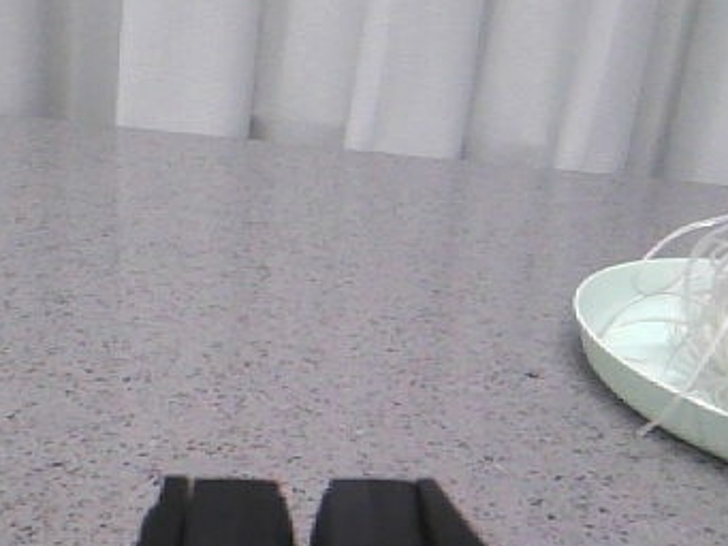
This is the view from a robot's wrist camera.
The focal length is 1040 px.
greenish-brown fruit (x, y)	Can't see any greenish-brown fruit
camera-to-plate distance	438 mm
